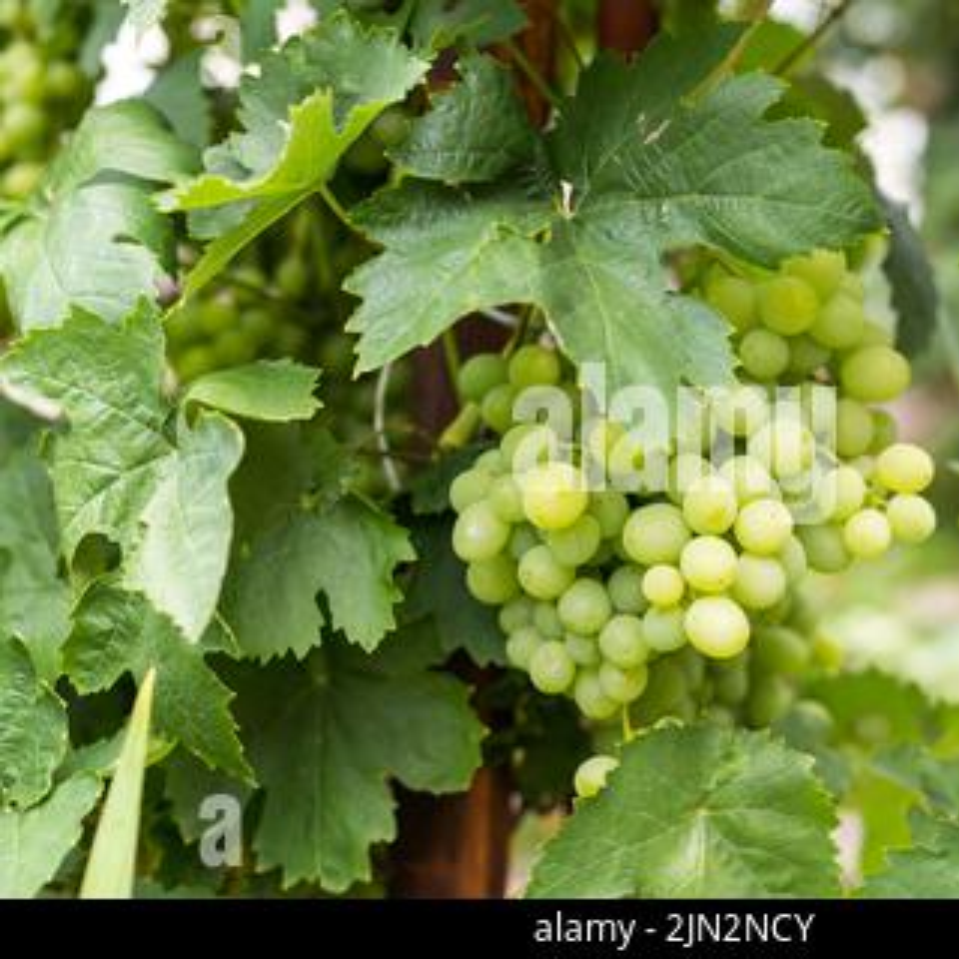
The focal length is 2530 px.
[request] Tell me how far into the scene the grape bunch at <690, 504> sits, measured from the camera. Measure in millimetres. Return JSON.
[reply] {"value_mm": 647}
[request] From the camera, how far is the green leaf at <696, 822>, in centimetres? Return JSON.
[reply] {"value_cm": 65.1}
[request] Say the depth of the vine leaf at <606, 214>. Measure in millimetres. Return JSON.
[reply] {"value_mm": 648}
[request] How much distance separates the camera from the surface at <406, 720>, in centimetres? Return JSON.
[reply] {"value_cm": 72.0}
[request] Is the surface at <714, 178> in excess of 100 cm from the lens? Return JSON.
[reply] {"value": false}
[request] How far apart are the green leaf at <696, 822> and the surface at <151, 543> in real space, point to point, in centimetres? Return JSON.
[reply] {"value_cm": 15.6}
